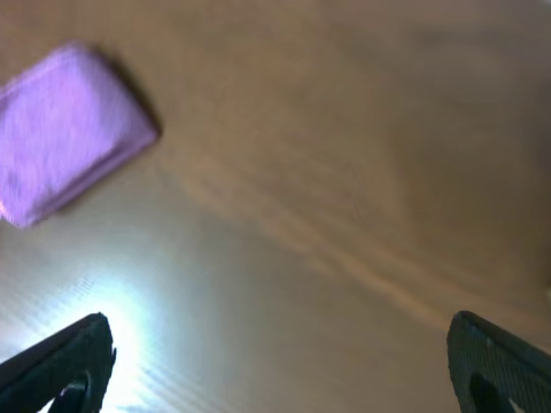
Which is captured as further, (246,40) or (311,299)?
(246,40)

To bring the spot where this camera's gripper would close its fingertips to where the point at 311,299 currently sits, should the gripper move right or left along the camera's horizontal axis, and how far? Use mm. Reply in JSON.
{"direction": "right", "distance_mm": 33}

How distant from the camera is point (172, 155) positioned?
1.159ft

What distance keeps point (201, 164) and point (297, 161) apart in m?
0.091

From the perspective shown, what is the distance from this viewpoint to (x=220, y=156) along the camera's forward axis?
0.353 meters

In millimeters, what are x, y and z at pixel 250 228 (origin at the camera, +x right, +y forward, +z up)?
(-23, 344, -21)

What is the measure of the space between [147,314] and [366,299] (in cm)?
19.9

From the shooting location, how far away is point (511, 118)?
0.354 m

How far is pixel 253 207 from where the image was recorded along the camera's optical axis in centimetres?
34.7

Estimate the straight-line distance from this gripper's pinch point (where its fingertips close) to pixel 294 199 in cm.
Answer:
25.6

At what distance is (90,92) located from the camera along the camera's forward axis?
1.042 feet

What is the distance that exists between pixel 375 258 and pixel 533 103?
0.215 meters

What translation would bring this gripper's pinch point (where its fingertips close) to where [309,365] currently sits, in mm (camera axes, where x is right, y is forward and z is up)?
(31, 235, -106)

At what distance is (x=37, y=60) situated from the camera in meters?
0.366

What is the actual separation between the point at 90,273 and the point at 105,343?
0.281 meters

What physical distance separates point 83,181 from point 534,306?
41.8 cm

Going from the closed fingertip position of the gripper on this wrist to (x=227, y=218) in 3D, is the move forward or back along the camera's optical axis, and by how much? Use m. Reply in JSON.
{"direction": "forward", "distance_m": 0.251}

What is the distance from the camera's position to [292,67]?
1.189 feet

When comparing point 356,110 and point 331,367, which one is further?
point 356,110

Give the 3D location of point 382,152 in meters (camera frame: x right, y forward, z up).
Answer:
(0.101, 0.352, 0.051)

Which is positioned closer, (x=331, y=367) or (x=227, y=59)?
(x=331, y=367)

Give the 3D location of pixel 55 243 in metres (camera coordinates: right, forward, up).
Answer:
(-0.205, 0.345, -0.035)

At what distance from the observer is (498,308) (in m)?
0.333

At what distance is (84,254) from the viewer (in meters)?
0.343

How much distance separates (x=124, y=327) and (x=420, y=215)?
289 mm
